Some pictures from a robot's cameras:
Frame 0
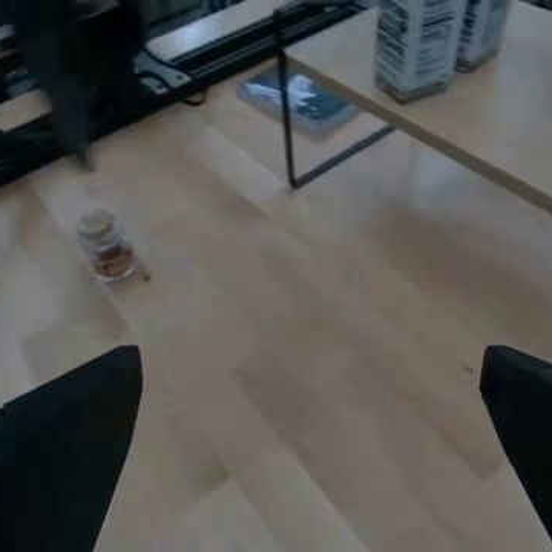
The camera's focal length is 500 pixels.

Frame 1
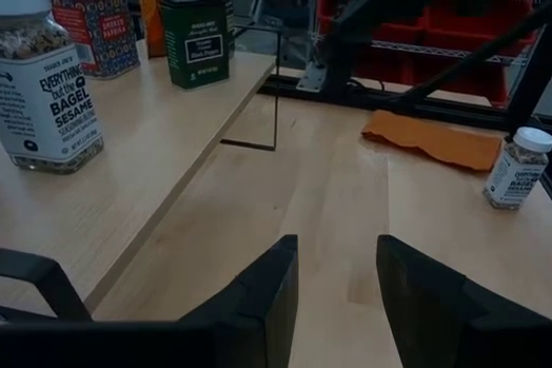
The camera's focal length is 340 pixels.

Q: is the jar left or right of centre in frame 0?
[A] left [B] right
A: A
